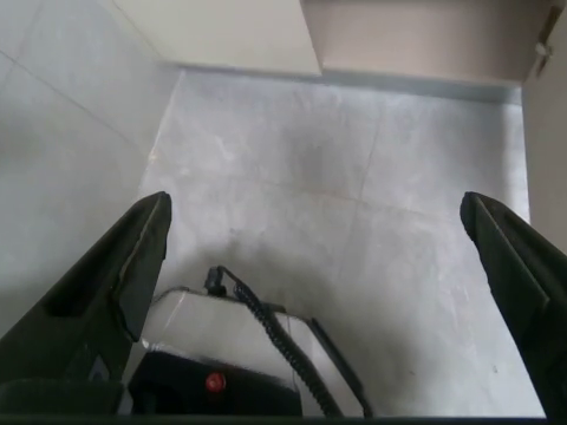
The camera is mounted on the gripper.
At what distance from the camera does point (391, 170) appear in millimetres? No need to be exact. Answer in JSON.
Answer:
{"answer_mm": 831}
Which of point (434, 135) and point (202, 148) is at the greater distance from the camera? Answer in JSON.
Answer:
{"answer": "point (202, 148)"}
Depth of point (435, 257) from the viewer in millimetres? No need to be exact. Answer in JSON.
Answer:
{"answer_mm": 755}
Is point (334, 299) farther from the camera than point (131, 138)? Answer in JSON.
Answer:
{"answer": false}
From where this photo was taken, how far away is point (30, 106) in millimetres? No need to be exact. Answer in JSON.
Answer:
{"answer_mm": 722}
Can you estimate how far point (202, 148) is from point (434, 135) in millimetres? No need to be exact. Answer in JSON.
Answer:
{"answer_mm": 548}
